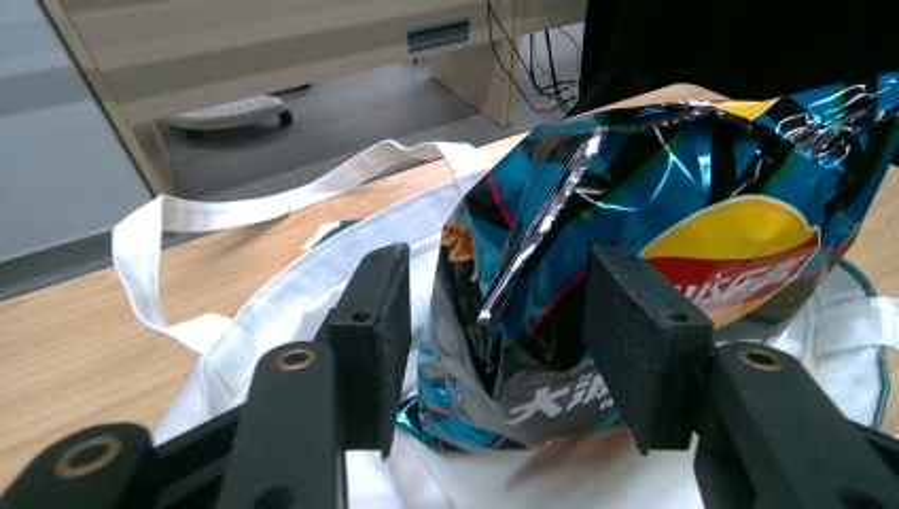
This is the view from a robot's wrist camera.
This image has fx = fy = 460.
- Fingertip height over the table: 157mm
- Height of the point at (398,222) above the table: 67mm
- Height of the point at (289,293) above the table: 60mm
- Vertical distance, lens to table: 238mm
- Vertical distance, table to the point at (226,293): 0mm
